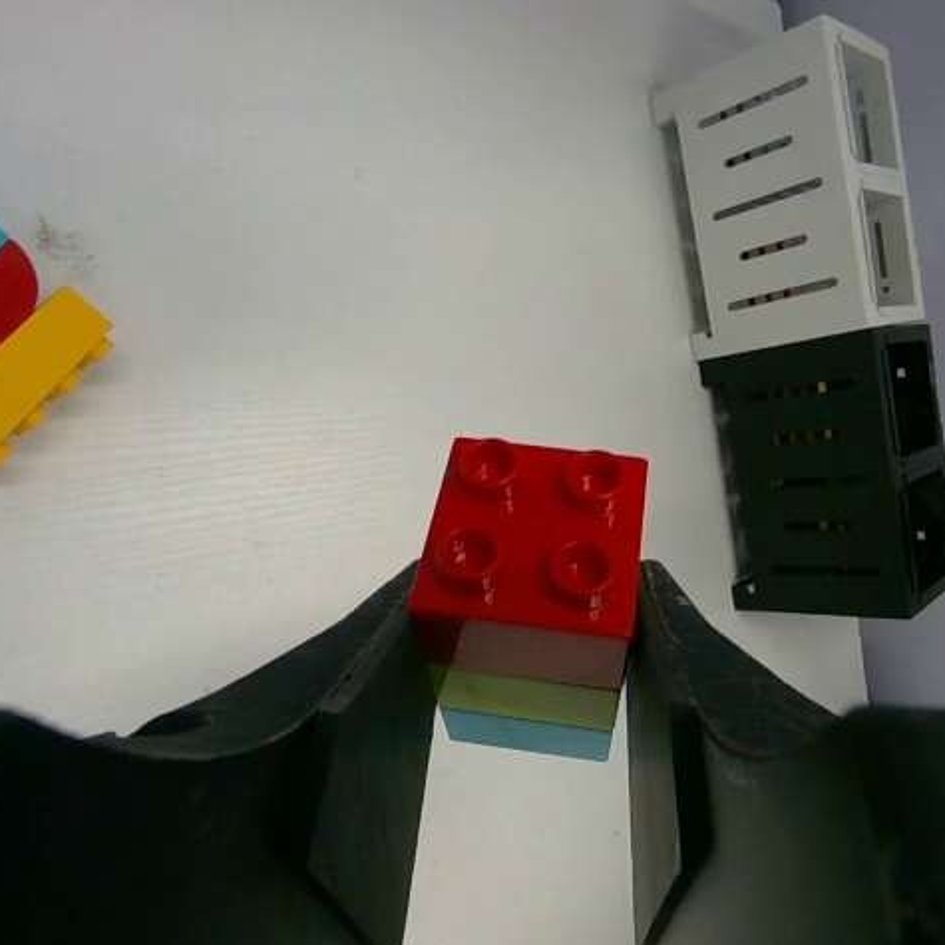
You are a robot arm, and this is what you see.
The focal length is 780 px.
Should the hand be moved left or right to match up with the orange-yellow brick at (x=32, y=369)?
Left, I think.

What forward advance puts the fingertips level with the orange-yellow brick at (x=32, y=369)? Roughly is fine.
10 cm more.

